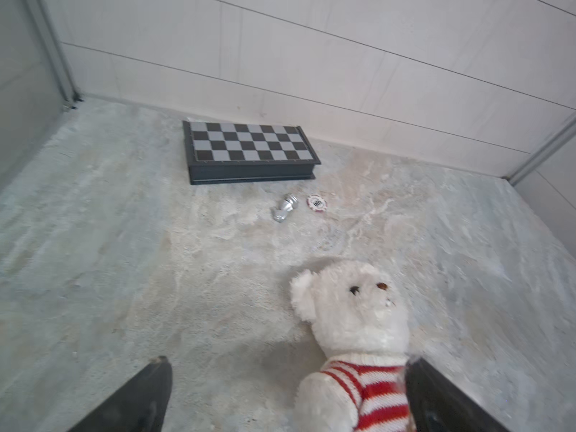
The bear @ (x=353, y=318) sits 25.8 cm from the camera.
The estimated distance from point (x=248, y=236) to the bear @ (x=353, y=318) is 19.7 cm.
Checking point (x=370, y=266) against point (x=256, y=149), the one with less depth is point (x=370, y=266).
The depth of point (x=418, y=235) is 48.1 cm.
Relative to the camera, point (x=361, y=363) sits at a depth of 22.9 cm.
